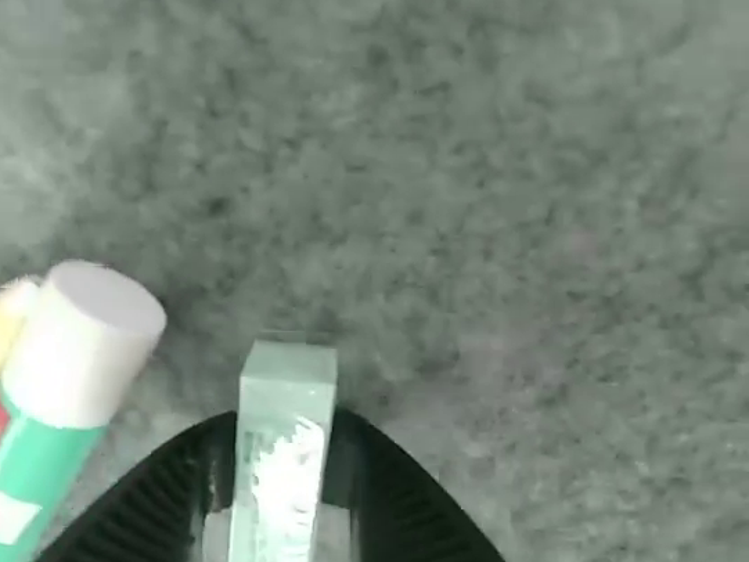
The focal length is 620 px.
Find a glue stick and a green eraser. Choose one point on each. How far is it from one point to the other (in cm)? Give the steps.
Glue stick: pixel (35, 429), depth ~ 11.3 cm
Green eraser: pixel (277, 499), depth ~ 11.9 cm
Gap across the image ~ 4.5 cm
Depth gap = 11.9 - 11.3 = 0.6 cm
Total distance = sqrt(gap across the image**2 + depth gap**2) = sqrt(4.5**2 + 0.6**2) = 4.5 cm
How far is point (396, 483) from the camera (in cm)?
10.8
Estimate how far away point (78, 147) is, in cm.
10.9
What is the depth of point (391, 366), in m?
0.121
